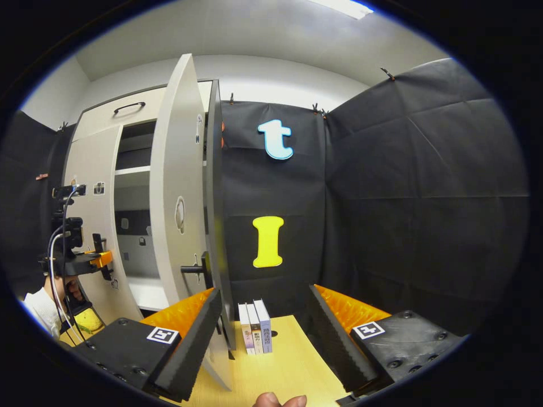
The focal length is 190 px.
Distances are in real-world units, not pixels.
Q: distance between the spot at (293, 194) and the spot at (138, 111)? -> 0.817 m
Measure how far the spot at (268, 134) and the spot at (369, 195) are from each other. -> 0.615 m
Please tell me the depth of the spot at (369, 195) as seen from the camera. -> 0.721 m
How far is the spot at (120, 267) from me, looking through this camera? -> 0.229 m
Say how far the spot at (360, 198) is from the spot at (120, 267). -> 0.898 m
